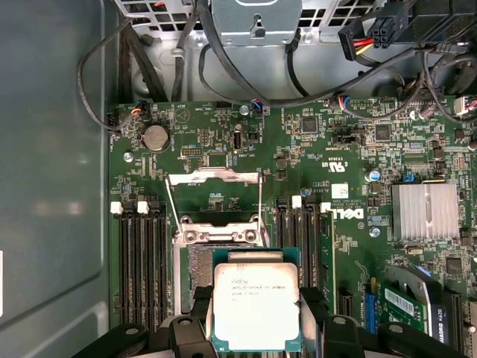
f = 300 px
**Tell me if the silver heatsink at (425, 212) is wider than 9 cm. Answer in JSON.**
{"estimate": false}

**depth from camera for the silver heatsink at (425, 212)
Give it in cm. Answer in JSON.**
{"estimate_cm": 21.9}

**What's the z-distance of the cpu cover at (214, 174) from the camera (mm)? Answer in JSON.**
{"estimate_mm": 233}

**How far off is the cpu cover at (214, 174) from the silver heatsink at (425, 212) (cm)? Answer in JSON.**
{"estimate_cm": 16.2}

